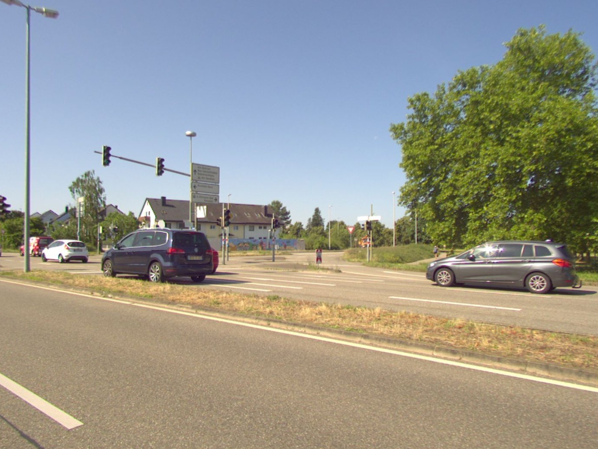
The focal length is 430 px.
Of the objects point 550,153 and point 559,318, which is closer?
point 559,318

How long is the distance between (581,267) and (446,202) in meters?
18.2

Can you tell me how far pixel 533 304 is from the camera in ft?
34.2

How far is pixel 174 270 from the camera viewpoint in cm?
1253

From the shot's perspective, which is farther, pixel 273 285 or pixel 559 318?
pixel 273 285

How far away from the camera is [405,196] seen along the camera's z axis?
3642cm

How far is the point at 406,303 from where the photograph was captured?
32.1 feet

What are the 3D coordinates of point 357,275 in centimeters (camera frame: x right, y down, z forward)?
(278, 238, 2078)

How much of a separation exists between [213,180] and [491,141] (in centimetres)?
1866

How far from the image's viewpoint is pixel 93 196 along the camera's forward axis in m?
67.1

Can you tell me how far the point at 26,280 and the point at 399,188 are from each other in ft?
96.5

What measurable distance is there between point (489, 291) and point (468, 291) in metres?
0.63

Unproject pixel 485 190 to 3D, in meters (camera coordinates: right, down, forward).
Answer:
(12.07, -2.16, 28.80)

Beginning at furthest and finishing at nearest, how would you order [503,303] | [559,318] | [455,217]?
[455,217]
[503,303]
[559,318]

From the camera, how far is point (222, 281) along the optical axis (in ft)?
48.9

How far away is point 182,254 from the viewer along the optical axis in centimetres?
1284

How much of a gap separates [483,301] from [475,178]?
19.9 metres

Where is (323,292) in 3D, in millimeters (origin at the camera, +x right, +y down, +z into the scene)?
(638, 1823, 11797)

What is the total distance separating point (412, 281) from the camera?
17.5 m

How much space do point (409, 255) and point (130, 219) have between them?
40.7 meters

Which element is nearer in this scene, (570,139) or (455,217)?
(570,139)

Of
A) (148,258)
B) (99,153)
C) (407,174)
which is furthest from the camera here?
(407,174)

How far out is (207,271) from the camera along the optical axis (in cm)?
1360
